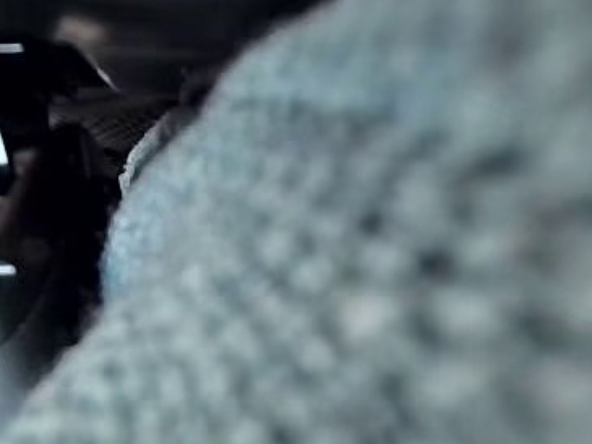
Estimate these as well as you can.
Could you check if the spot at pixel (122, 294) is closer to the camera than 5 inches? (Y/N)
Y
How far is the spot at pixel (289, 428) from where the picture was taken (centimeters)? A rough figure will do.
6 centimeters
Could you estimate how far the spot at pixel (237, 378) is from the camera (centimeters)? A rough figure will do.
6 centimeters
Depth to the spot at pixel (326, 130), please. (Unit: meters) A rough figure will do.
0.06 meters
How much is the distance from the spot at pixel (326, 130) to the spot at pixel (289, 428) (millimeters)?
37 millimeters
